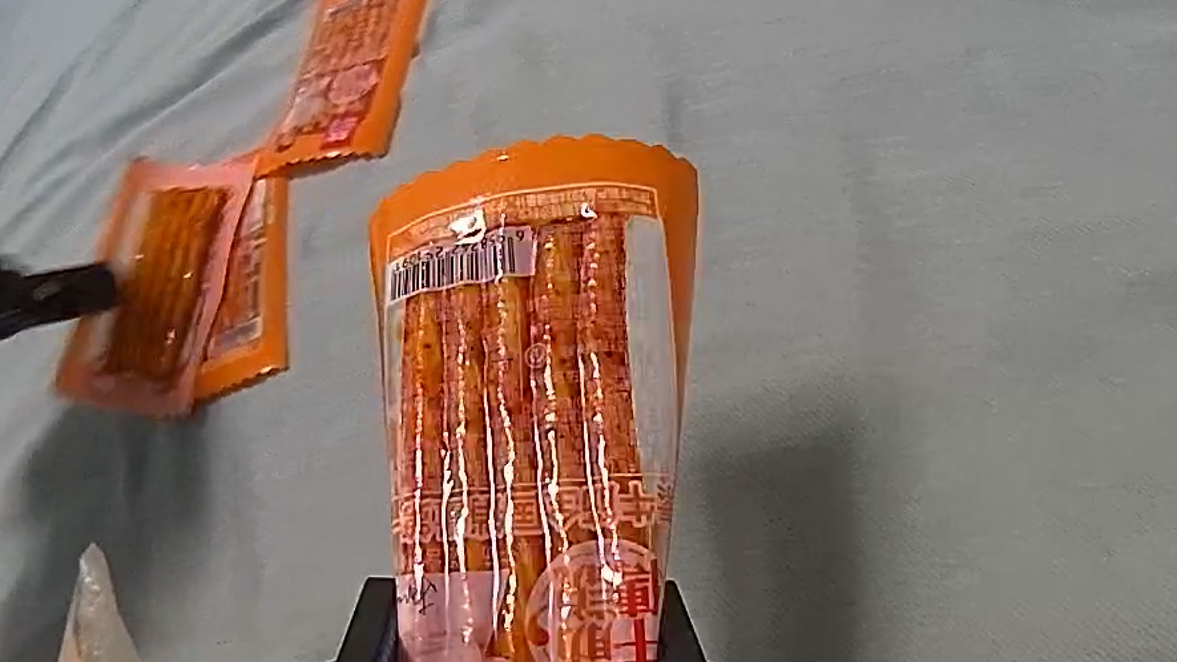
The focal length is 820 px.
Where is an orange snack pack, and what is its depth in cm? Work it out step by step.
Location: (529, 275)
Edges: (394, 527), (668, 527)
Span in the image = 668 - 394 = 274 px
True span: about 3.4 cm
Depth = focal length * true span / span in the image = 820 * 3.4 / 274 = 10.2 cm
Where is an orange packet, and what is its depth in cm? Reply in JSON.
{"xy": [345, 95], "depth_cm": 30.3}
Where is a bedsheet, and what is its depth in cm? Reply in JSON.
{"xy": [1135, 376], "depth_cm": 14.7}
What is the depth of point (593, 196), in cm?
10.0
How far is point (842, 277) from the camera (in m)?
0.191
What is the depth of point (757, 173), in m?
0.213
